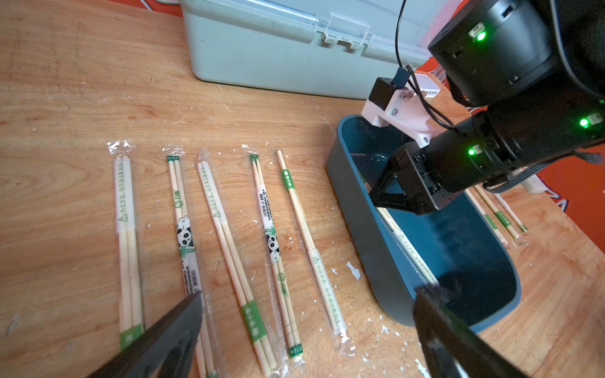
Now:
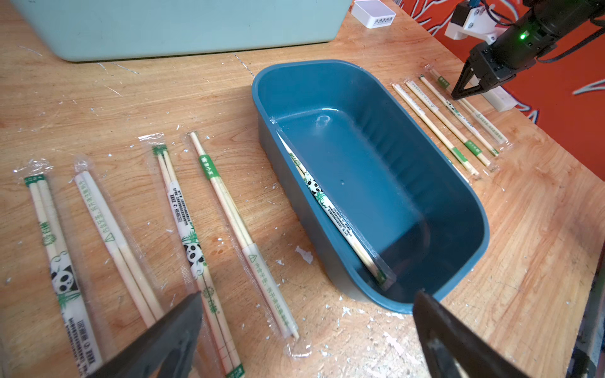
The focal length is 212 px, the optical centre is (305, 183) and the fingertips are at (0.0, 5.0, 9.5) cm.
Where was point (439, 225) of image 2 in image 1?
[471, 277]
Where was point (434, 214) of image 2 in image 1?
[467, 266]
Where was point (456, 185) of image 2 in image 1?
[491, 244]
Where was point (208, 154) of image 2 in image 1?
[288, 169]
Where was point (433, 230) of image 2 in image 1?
[465, 281]
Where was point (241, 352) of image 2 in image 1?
[300, 335]
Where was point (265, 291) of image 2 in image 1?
[323, 290]
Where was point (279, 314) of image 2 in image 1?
[333, 312]
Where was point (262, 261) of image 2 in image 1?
[322, 265]
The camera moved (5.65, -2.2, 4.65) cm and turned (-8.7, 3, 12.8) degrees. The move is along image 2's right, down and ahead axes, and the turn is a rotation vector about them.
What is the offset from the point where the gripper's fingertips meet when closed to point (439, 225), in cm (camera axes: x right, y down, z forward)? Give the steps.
Match in image 1: (471, 277)
Lens distortion: small
Without the rotation = (471, 277) rotated by (8.7, -3, -12.8) degrees = (460, 204)
Shift in x = 460 - 439 = 21 px
Pixels from centre = 460 - 305 = 155 px
Depth = (focal length * move right - pixels from centre * move ahead) / shift = (212 * 5.65 - 155 * 4.65) / 21 = (1197.8 - 720.75) / 21 = 477.05 / 21 = 22.7 cm
Right of the camera: about 14.3 cm
Down from the camera: about 4.3 cm
From the fingertips = (right, down, depth) - fingertips = (14.3, 4.3, 22.7) - (0.0, 5.0, 9.5) = (14.3, -0.7, 13.2) cm
Between the fingers? no
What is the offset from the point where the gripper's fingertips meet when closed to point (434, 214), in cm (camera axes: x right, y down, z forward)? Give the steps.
Match in image 1: (467, 266)
Lens distortion: small
Without the rotation = (467, 266) rotated by (8.7, -3, -12.8) degrees = (455, 195)
Shift in x = 455 - 434 = 21 px
Pixels from centre = 455 - 305 = 150 px
Depth = (focal length * move right - pixels from centre * move ahead) / shift = (212 * 5.65 - 150 * 4.65) / 21 = (1197.8 - 697.5) / 21 = 500.3 / 21 = 23.8 cm
Right of the camera: about 14.4 cm
Down from the camera: about 3.3 cm
From the fingertips = (right, down, depth) - fingertips = (14.4, 3.3, 23.8) - (0.0, 5.0, 9.5) = (14.4, -1.7, 14.3) cm
Between the fingers? no
